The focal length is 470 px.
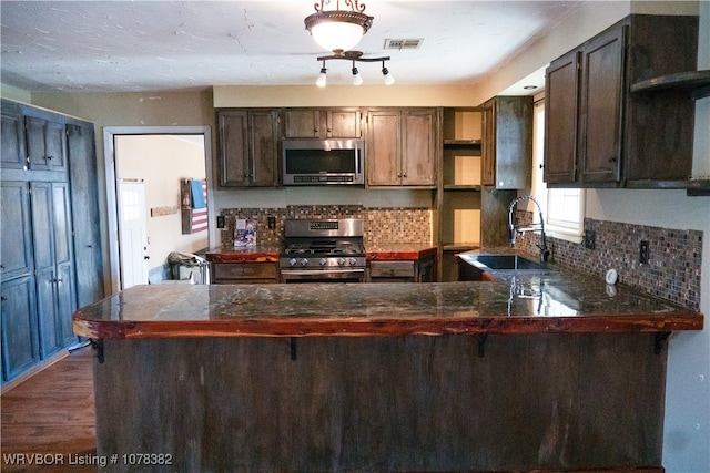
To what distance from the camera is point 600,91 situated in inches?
90.6

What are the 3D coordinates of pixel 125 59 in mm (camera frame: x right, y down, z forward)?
(-1721, -1334, 3553)

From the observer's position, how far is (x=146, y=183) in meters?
6.23

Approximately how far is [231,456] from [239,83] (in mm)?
3366

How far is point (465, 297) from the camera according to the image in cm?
229

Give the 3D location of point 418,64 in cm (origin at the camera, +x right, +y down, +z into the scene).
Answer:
(51, -138, 381)

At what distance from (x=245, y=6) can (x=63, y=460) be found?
2663 mm

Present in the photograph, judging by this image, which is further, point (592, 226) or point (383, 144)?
point (383, 144)

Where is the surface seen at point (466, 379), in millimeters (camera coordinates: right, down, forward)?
(514, 659, 2178)

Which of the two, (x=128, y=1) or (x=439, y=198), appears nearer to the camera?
(x=128, y=1)

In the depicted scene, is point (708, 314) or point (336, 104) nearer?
point (708, 314)

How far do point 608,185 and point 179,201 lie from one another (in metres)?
6.78

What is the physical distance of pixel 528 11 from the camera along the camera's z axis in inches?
105

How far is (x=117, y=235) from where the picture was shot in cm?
487

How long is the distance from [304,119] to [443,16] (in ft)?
6.72

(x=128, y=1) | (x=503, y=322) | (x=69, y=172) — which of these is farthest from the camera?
(x=69, y=172)

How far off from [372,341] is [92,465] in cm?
173

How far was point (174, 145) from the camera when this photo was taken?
7469 mm

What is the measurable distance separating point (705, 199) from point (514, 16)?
1452 millimetres

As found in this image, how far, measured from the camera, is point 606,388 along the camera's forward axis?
2.18 m

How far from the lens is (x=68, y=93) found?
4.73 meters

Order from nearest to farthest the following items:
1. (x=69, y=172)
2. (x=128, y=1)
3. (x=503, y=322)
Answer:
1. (x=503, y=322)
2. (x=128, y=1)
3. (x=69, y=172)

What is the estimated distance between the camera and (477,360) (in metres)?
2.17
